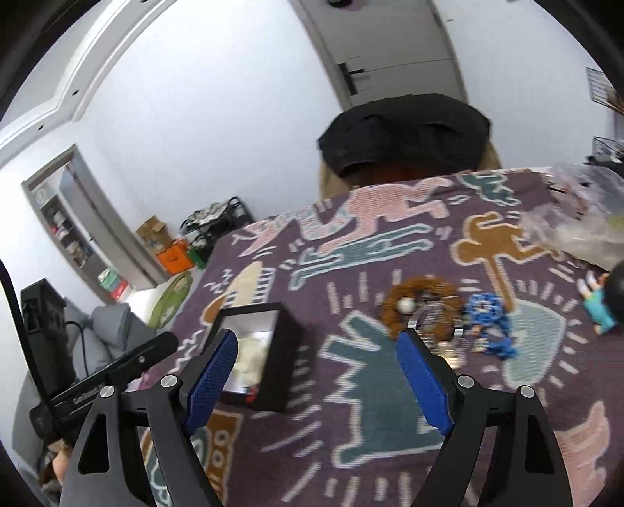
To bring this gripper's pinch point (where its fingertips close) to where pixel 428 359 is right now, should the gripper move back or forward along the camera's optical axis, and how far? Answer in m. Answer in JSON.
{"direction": "back", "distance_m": 0.043}

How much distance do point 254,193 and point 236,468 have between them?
1.880 meters

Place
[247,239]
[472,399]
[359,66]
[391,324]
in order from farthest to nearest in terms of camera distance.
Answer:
[359,66] > [247,239] > [391,324] > [472,399]

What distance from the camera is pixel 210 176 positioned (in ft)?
5.699

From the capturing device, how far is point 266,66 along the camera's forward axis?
1.125 meters

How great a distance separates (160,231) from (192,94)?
4.659 ft

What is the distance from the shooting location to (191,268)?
2.363 m

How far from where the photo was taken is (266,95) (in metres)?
1.277

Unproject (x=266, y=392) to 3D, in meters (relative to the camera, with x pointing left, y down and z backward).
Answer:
(0.047, 0.118, -0.204)

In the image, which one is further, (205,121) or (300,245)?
(205,121)

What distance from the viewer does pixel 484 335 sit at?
18.9 centimetres

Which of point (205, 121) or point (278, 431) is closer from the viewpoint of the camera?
point (278, 431)

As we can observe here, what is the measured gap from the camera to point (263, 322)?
303mm

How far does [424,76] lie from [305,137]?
93.6 cm

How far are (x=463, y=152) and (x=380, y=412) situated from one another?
0.563m

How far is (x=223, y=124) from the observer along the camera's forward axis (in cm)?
142.7

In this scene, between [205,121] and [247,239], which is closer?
[247,239]

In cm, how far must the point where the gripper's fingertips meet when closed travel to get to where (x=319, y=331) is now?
16.7

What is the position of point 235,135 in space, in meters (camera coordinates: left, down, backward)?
(0.584, -0.971, -1.490)

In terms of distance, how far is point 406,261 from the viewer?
0.315m

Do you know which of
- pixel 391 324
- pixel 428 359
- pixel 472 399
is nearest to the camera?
pixel 472 399

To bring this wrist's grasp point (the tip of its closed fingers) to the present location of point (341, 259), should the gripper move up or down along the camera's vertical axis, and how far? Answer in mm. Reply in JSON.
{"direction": "up", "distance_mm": 51}

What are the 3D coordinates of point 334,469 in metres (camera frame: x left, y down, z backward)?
(-0.017, 0.183, -0.162)

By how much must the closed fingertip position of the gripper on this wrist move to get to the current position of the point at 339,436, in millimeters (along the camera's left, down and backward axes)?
(-21, 122, -58)

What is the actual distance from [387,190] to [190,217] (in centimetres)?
191.8

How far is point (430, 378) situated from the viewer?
0.077m

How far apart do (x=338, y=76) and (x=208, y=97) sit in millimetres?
928
